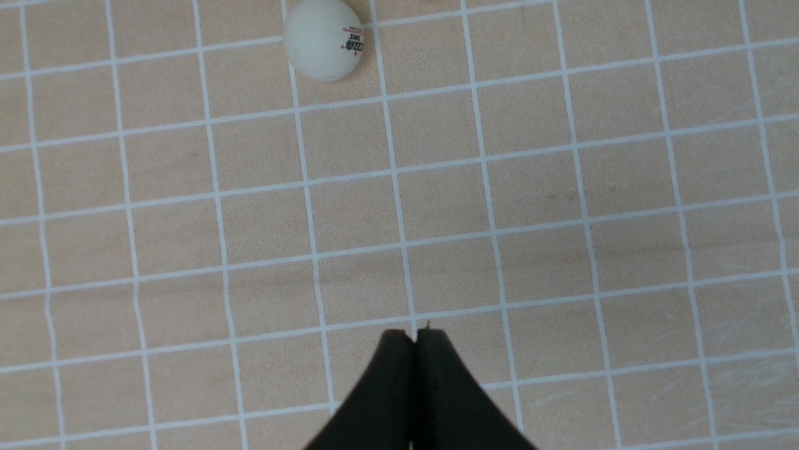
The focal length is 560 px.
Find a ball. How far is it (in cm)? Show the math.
Pixel: (323, 32)
Endpoints: (283, 40), (363, 40)
Span in pixels = 363 − 283 = 80 px
Actual span ≈ 3.9 cm
Depth = focal length × actual span / span in pixels = 560 × 3.9 / 80 = 27.3 cm
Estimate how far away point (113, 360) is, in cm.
29.8
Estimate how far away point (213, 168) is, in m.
0.303
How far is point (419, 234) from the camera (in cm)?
29.7
